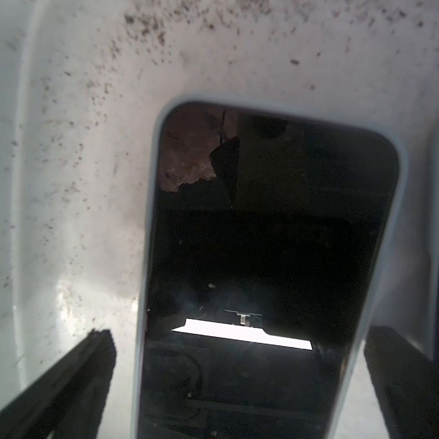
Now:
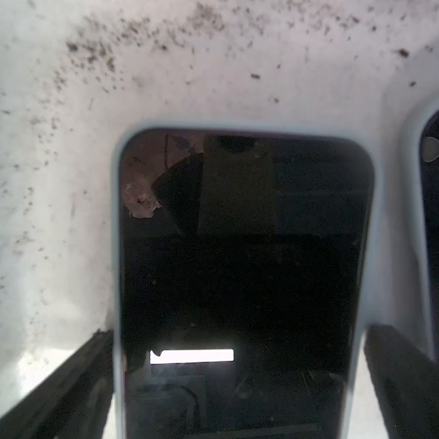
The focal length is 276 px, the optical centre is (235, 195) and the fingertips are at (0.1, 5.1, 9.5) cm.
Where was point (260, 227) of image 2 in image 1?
[289, 208]
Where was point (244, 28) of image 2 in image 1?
[289, 14]
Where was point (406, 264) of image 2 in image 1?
[419, 266]
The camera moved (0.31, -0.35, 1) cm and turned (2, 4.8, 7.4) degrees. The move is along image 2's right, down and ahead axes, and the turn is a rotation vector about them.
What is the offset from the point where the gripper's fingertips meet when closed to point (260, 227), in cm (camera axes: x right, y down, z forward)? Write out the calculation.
Match in image 1: (289, 208)
Lens distortion: small, but non-square pixels can throw off triangulation
Estimated depth ≈ 8.6 cm
Right of the camera = (x - centre x) · depth / focal length = (260 - 235) · 8.6 / 276 = 0.8 cm
Down from the camera = (y - centre y) · depth / focal length = (227 - 195) · 8.6 / 276 = 1.0 cm
Offset = (right, down, depth) - fingertips = (0.8, 1.0, 8.6) - (0.1, 5.1, 9.5) = (0.7, -4.1, -0.9) cm
Is that point where the fingertips would close? no
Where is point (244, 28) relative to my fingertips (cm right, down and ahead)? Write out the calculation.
Match in image 1: (289, 14)
Lens distortion: small
With the camera's turn undone = (289, 14) rotated by (-2, -4.8, -7.4) degrees = (242, 25)
Disparity in y = 25 - 28 = -3 px, too small to triangulate
Estimated depth ≈ 7.7 cm
Right of the camera ≈ 0.3 cm
Down from the camera ≈ -4.3 cm
Offset = (right, down, depth) - fingertips = (0.3, -4.3, 7.7) - (0.1, 5.1, 9.5) = (0.2, -9.4, -1.8) cm
Is that point where the fingertips would close? no
